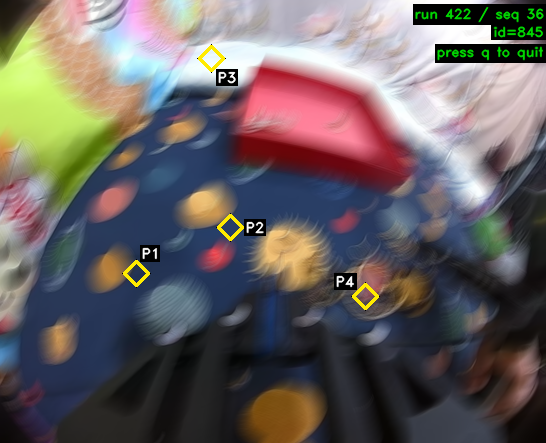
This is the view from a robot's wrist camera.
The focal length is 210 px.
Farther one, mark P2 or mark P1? mark P2
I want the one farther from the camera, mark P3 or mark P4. mark P3
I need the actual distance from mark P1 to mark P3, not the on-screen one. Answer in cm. 59.1
